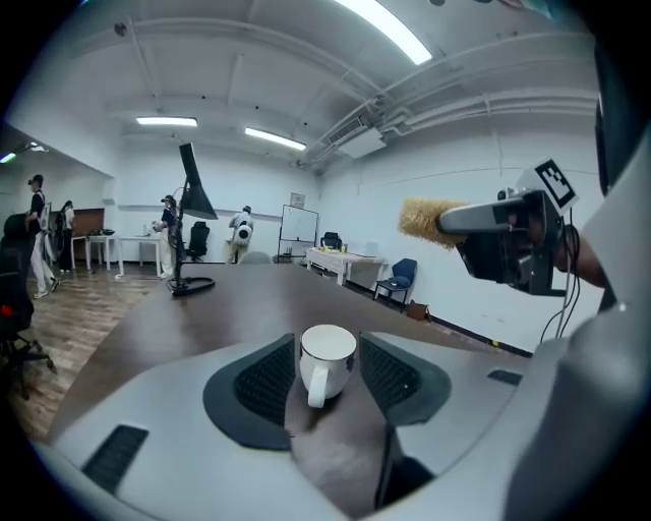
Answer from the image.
the depth at the point at [393, 186] (feet)?
=> The depth is 8.3ft.
Quick check: how far is the point at [211, 153] from the point at [402, 310] (feet)?
=> Best guess: 17.9ft.
Which one is closer up, the point at [234, 235] or the point at [260, 236]?
=> That would be the point at [234, 235].
the point at [402, 310] further than 4ft from cam
(yes/no)
=> Yes.
Give the depth of the point at [429, 130] relative to the camera. Answer in feet.
=> Looks like 6.0ft.
Give me the depth of the point at [211, 153]. Answer in feet.
=> Its depth is about 9.5ft.
